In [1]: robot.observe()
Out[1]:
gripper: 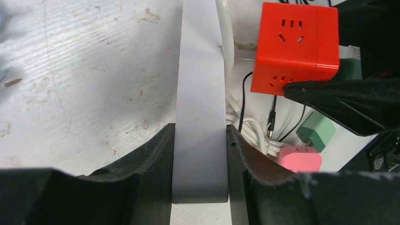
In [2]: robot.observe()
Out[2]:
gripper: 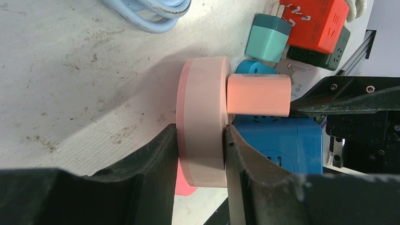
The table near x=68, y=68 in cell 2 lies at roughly 5.2 inches from the camera.
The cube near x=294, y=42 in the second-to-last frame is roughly 2.3 inches across.
